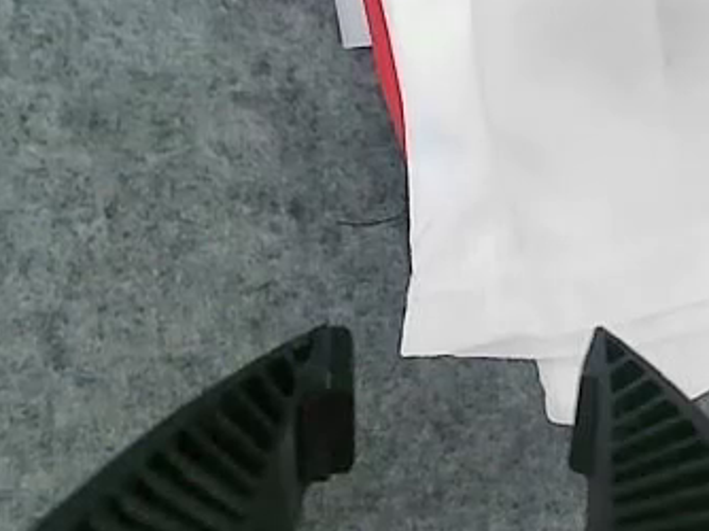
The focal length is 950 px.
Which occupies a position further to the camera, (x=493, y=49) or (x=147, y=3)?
(x=147, y=3)

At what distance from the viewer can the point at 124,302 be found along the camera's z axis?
0.875 ft

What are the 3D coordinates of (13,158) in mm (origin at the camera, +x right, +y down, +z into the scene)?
(-89, -28, 258)

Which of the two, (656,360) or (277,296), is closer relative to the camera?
(656,360)

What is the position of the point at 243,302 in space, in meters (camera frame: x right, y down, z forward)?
(-0.030, 0.010, 0.267)

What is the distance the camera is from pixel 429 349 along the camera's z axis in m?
0.205

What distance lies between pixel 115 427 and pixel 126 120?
0.279 ft

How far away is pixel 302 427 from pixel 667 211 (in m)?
0.112

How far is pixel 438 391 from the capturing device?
0.274 metres

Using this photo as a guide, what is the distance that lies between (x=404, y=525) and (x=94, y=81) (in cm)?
15.1

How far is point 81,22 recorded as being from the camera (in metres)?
0.251

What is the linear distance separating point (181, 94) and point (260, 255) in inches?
1.89

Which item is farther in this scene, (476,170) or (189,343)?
(189,343)

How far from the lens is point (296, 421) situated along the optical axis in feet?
0.382

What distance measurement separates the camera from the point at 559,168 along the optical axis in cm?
19.1

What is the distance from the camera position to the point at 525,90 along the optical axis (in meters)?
0.184

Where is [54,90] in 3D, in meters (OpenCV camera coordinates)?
(-0.078, -0.046, 0.255)

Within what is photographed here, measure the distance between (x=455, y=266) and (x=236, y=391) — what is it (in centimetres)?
8.9

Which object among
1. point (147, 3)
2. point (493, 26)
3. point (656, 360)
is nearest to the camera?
point (493, 26)

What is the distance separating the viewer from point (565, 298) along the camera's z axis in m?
0.201

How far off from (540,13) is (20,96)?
5.66 inches

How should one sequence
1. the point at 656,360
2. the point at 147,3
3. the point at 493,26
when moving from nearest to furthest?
the point at 493,26 < the point at 656,360 < the point at 147,3

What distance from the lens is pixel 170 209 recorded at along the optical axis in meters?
0.262
